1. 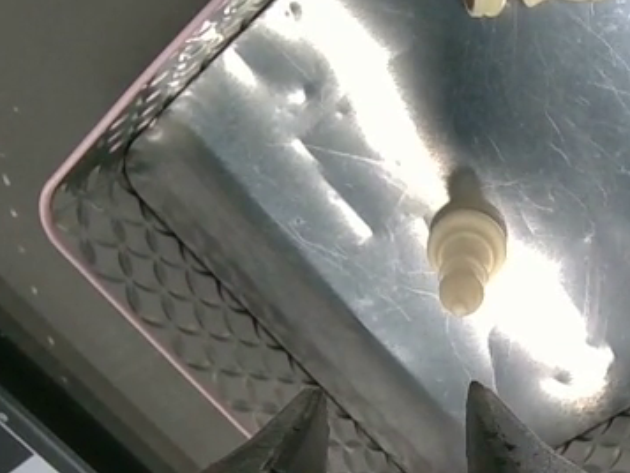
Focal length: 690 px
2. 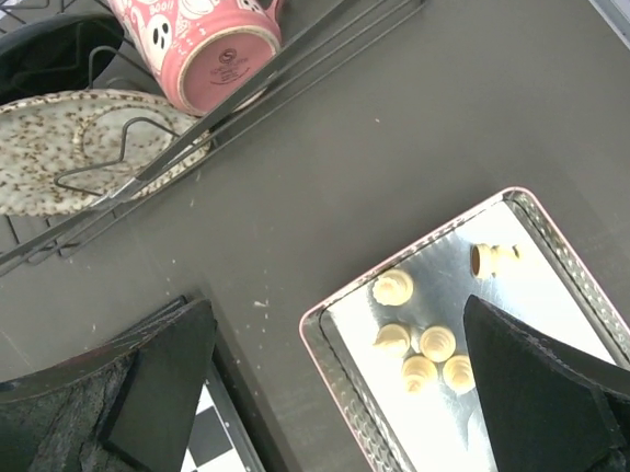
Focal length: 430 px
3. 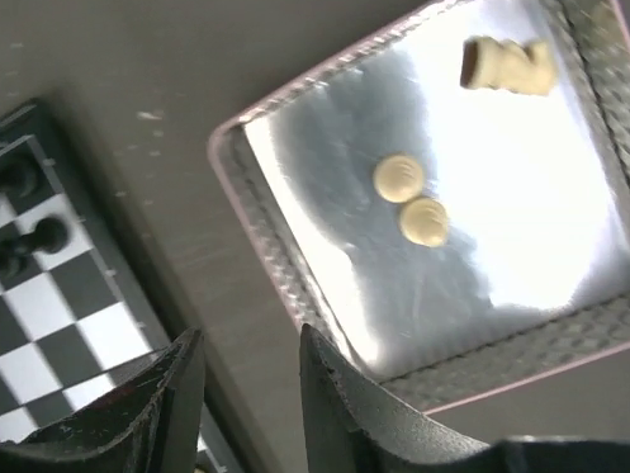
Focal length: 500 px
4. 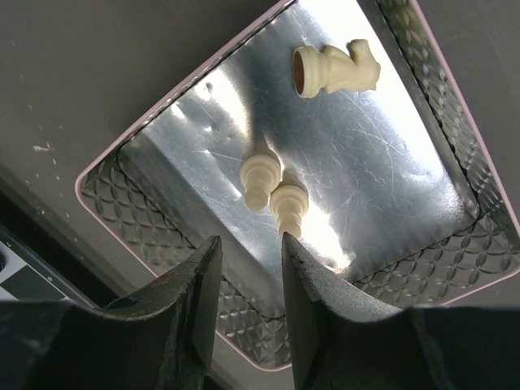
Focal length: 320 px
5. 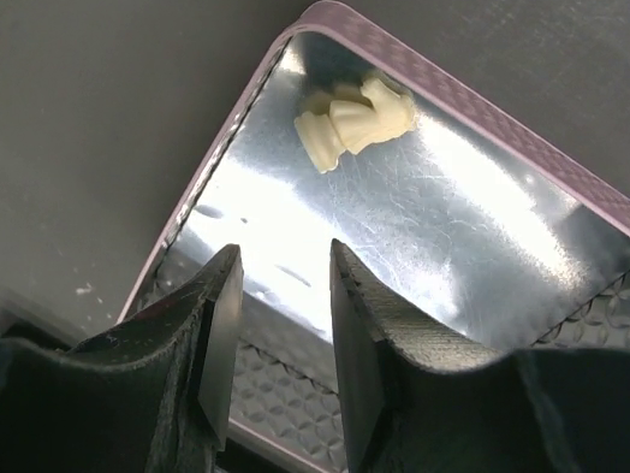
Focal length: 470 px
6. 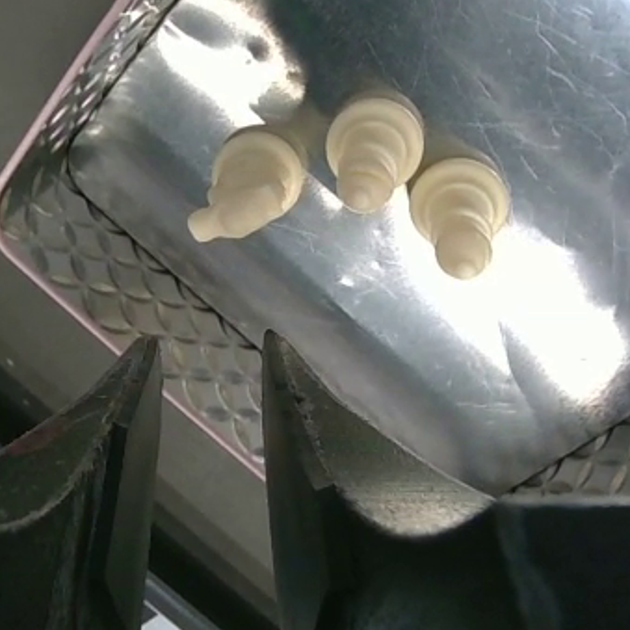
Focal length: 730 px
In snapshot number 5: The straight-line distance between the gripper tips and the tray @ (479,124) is 0.069 m.
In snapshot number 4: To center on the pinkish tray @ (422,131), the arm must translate right.
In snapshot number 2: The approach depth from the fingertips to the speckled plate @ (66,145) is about 0.164 m.
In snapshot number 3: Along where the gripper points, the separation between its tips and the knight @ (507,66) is 0.132 m.
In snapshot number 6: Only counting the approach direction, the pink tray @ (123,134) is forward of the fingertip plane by 0.078 m.
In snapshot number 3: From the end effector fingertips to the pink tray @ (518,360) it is 0.170 m.
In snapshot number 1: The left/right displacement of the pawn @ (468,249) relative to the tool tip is 0.019 m to the right.
